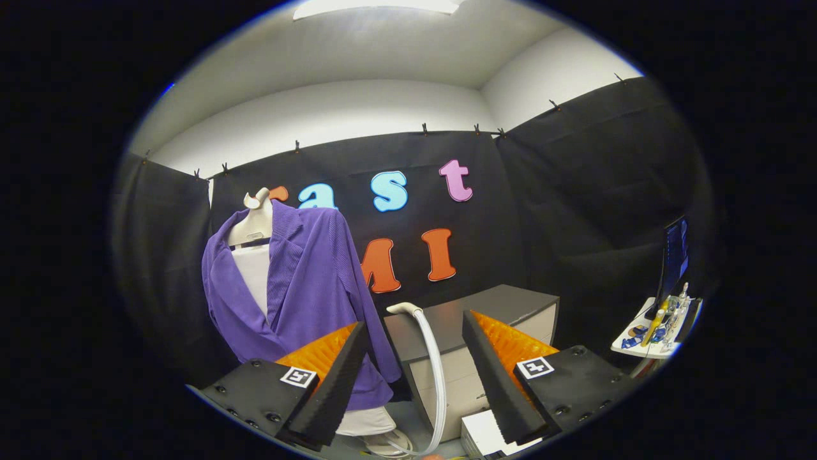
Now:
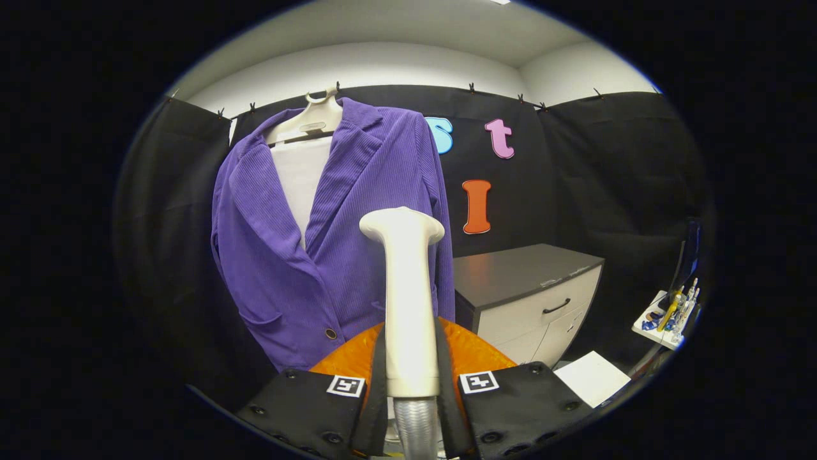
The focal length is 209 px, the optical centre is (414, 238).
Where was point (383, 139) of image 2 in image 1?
[304, 247]
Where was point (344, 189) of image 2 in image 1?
[283, 289]
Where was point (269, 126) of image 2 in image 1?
[227, 229]
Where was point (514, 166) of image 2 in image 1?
[473, 207]
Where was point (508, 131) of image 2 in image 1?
[464, 171]
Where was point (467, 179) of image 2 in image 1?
[426, 230]
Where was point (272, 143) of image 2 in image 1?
[232, 245]
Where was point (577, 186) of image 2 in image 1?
[542, 214]
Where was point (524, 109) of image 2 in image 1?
[481, 141]
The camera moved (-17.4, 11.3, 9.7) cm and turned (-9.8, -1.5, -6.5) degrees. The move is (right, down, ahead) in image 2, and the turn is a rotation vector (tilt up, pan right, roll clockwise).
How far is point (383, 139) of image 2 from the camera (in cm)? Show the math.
Match in image 1: (304, 247)
Lens distortion: too large to triangulate
Depth ≈ 31.2 cm
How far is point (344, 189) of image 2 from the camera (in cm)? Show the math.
Match in image 1: (283, 289)
Lens distortion: too large to triangulate
Depth ≈ 30.2 cm
